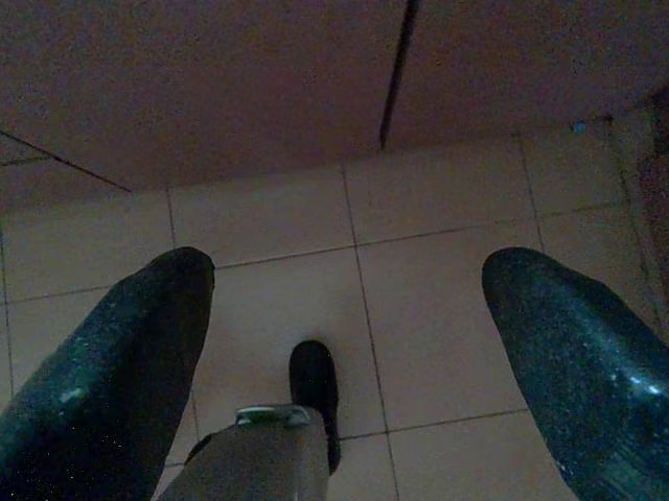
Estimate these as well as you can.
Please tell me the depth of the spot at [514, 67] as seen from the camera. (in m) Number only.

0.424

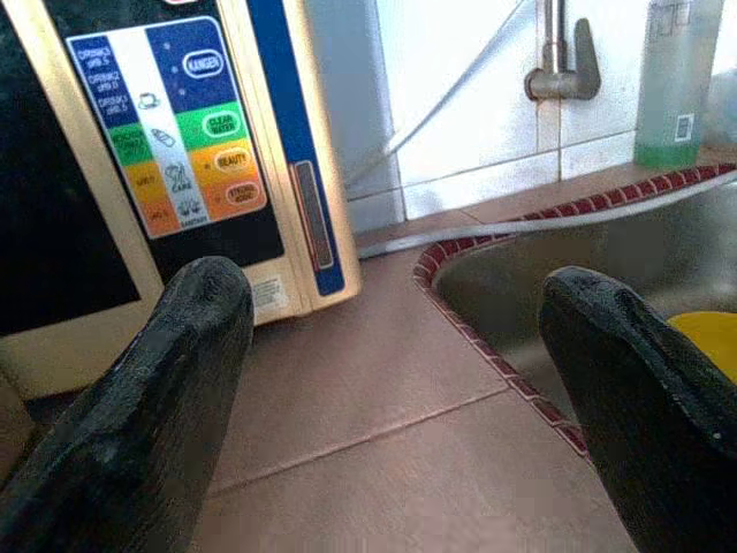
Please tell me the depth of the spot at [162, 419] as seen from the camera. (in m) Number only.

0.061

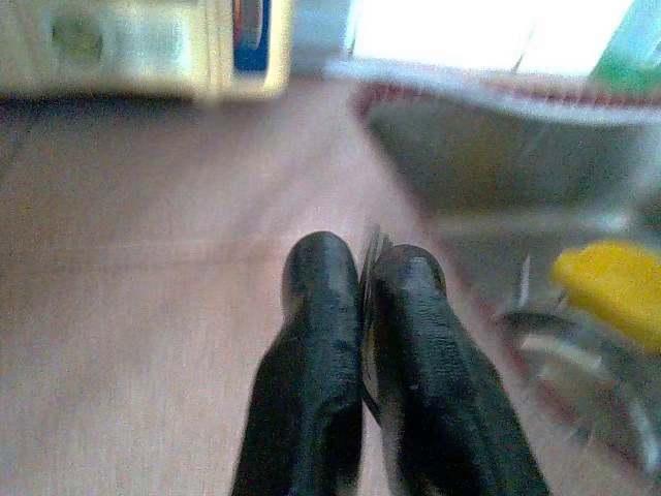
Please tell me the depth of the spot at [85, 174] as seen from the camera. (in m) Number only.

0.183

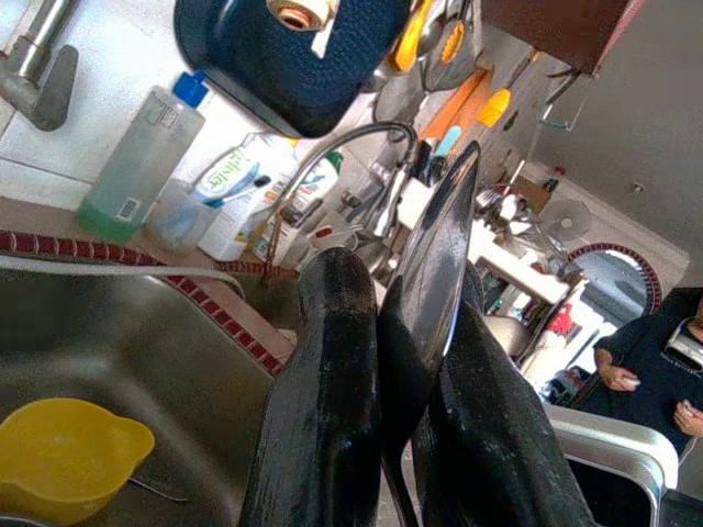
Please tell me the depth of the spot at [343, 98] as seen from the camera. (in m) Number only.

0.588

